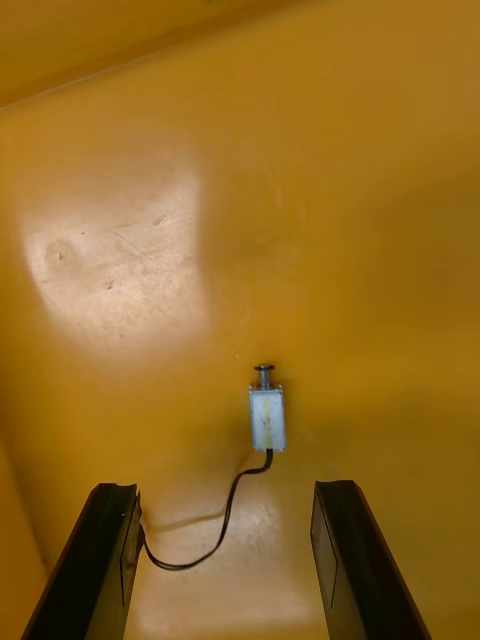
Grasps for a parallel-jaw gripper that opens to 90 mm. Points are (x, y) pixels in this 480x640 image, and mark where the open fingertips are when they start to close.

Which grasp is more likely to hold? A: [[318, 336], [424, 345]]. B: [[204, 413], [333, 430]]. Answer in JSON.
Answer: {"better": "B", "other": "misses"}

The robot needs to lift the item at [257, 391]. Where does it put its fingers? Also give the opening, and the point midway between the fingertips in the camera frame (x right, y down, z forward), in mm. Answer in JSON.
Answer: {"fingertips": [[220, 404], [316, 401]], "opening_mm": 33, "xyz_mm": [13, 32, 134]}

